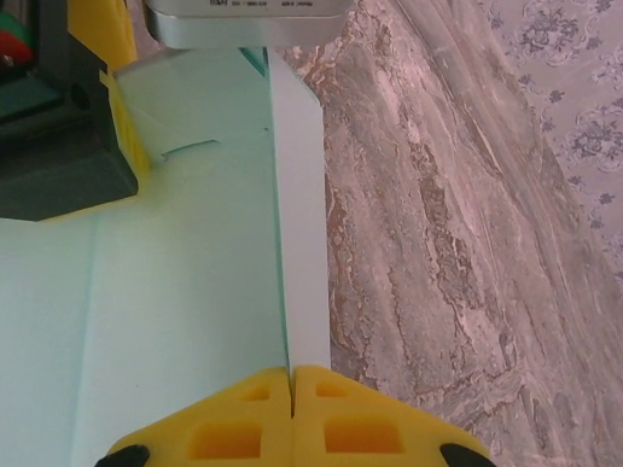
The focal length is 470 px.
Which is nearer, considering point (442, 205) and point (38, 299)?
point (38, 299)

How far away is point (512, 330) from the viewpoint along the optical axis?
1.155ft

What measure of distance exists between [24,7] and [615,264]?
0.572 meters

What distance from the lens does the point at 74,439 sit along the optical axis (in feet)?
0.500

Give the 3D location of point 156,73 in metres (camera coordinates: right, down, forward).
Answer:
(-0.043, -0.045, 0.127)

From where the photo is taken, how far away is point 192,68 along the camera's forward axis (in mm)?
126

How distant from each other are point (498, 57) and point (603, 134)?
0.415 feet

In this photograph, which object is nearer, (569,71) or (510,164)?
(510,164)

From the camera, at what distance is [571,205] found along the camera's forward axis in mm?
465

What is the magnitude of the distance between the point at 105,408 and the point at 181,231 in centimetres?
6.3

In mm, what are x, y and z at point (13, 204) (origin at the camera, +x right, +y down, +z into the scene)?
(-80, -8, 122)

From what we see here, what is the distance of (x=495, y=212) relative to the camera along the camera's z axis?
0.374 metres

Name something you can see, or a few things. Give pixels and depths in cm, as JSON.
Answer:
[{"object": "patterned wall", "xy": [576, 69], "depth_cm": 44.1}, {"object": "box", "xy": [141, 322], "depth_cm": 15.3}, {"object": "table", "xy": [431, 226], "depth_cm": 31.8}]

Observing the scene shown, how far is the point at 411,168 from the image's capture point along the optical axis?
1.044 feet

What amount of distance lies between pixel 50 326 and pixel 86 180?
0.213 feet

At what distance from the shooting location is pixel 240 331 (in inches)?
5.61

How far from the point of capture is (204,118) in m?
0.144

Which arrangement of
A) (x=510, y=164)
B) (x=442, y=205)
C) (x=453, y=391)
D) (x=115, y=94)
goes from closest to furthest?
(x=115, y=94), (x=453, y=391), (x=442, y=205), (x=510, y=164)
